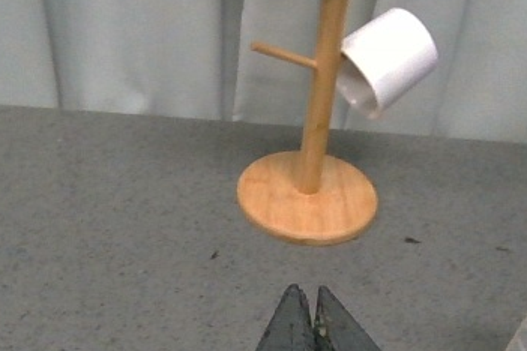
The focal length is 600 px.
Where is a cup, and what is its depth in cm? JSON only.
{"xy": [389, 53], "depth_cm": 47.0}
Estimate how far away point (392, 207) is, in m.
0.56
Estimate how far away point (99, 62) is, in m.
0.65
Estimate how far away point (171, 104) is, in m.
0.67
